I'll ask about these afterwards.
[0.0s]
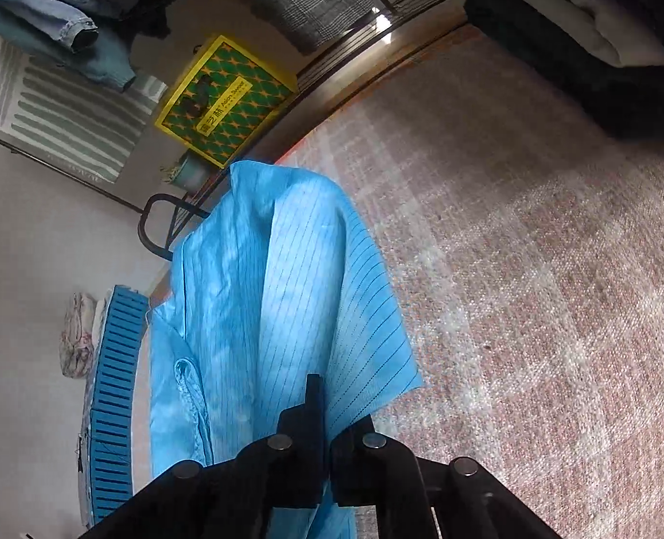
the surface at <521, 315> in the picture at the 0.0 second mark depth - 4.5 inches
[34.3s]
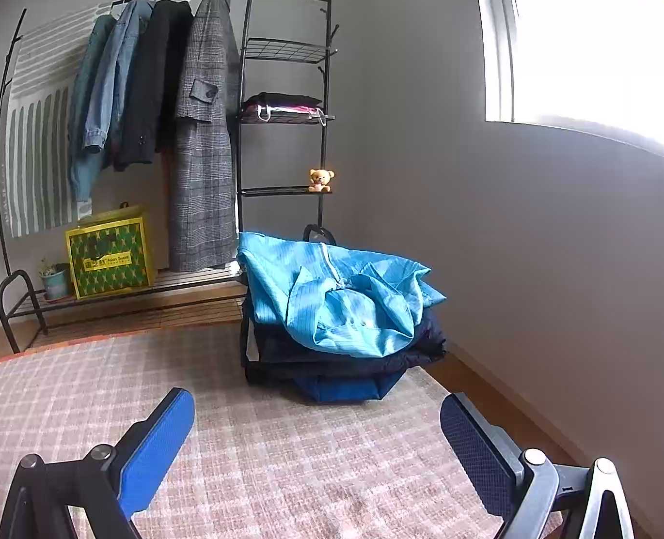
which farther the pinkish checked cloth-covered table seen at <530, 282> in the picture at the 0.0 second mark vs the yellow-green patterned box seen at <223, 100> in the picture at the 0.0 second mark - the yellow-green patterned box
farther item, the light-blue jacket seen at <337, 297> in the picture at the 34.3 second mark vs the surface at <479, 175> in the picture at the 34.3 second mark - the surface at <479, 175> in the picture at the 34.3 second mark
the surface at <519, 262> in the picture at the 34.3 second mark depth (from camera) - 33.0 inches
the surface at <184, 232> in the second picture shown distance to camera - 34.5 inches
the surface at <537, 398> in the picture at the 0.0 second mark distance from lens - 3.7 inches
